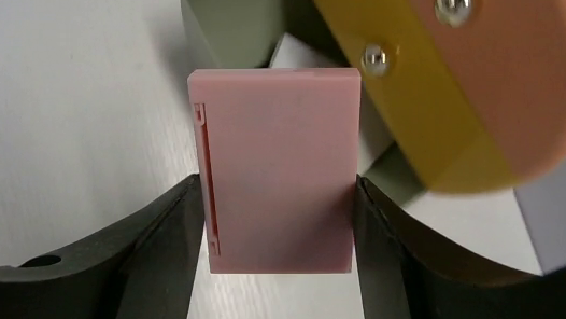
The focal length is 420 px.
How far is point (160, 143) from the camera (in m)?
0.350
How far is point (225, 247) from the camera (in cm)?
15.2
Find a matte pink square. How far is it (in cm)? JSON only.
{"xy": [277, 132], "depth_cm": 13.4}
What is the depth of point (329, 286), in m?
0.375
